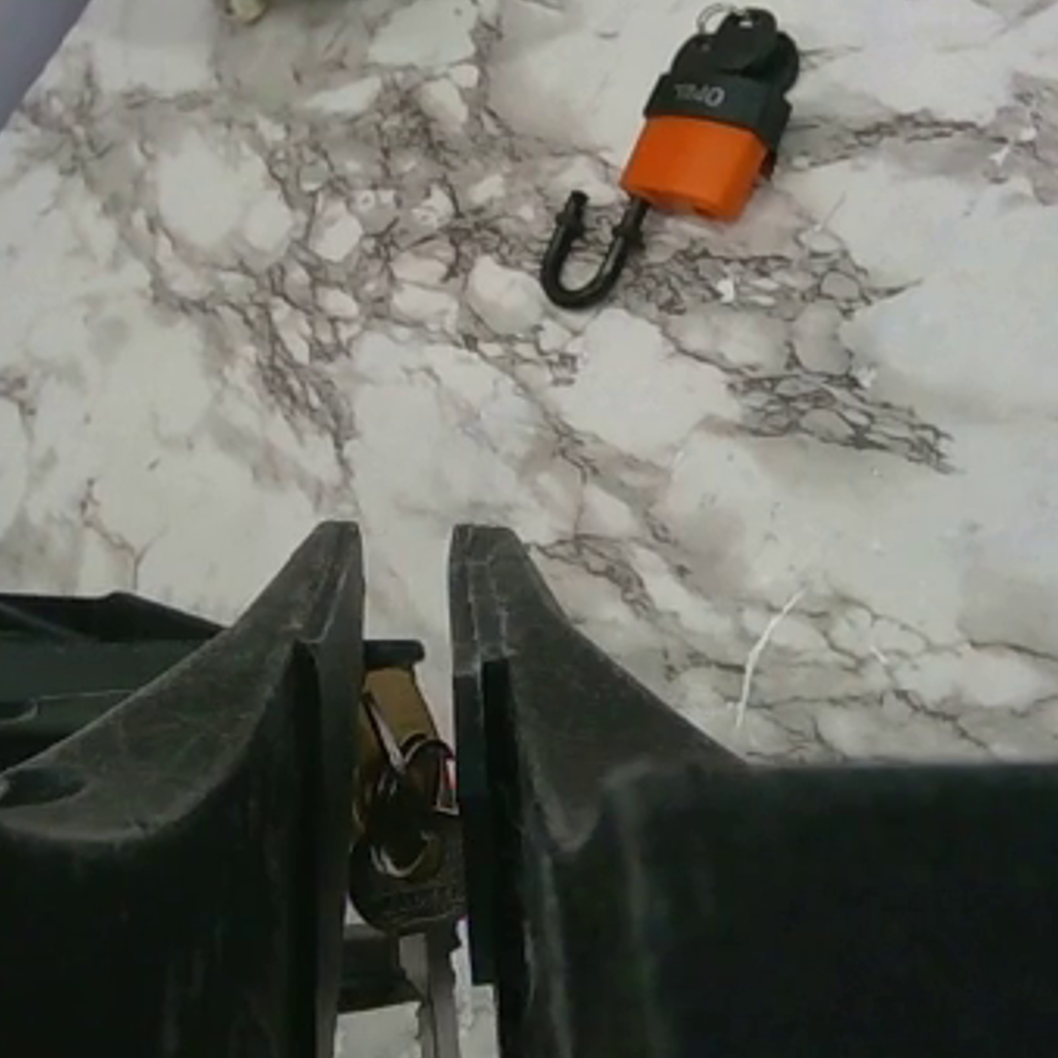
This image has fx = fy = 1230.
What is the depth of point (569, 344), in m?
0.41
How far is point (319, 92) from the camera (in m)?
0.53
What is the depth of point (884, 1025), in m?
0.03
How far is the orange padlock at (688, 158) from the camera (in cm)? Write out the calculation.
Physical size ~ 10.9 cm
Endpoints: (578, 308), (783, 32)
Size in the image = sqrt((783 - 578)**2 + (308 - 32)**2) = 344 px
Depth = focal length * physical size / size in the image = 1230 * 10.9 / 344 = 39.0 cm
